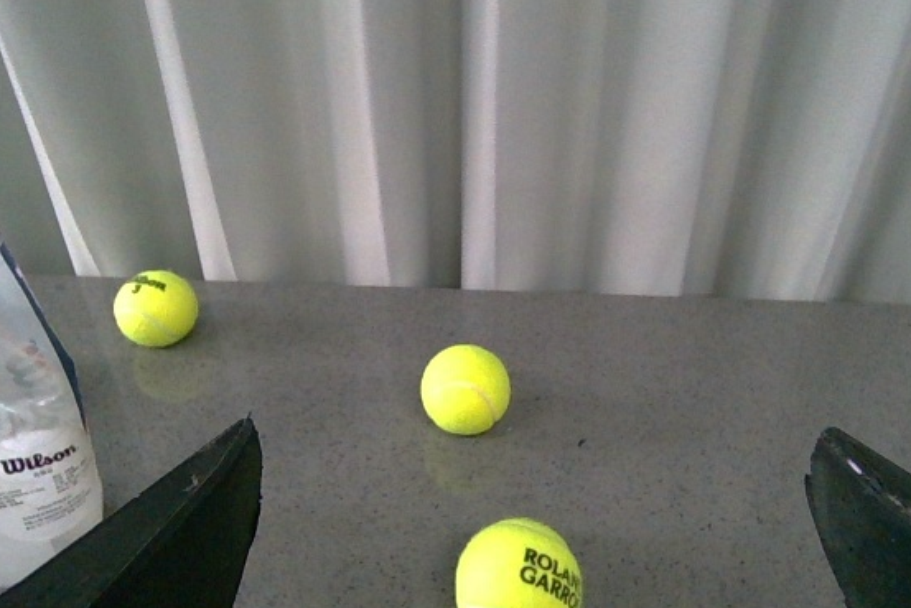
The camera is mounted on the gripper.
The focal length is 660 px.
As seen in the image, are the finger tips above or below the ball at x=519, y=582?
Above.

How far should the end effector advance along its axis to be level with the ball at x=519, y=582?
13.3 cm.

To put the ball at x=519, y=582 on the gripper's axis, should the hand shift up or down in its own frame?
Down.

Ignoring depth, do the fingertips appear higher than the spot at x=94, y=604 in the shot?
Yes.

